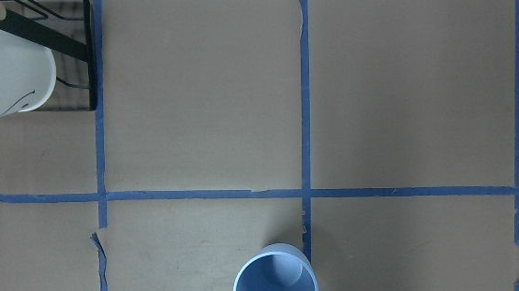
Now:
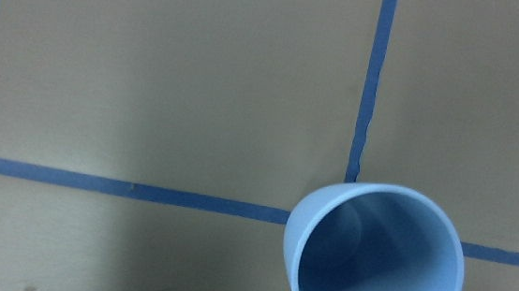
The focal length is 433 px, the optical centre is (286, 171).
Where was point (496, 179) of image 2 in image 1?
out of view
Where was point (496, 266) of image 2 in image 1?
out of view
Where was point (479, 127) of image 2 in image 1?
out of view
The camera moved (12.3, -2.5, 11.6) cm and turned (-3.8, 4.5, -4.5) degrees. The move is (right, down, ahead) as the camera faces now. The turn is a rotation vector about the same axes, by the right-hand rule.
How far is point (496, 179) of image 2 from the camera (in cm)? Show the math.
In image 1: out of view, so can't triangulate
Depth ~ 33.0 cm
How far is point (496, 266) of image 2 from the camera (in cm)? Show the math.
In image 1: out of view, so can't triangulate
Depth ~ 33.5 cm
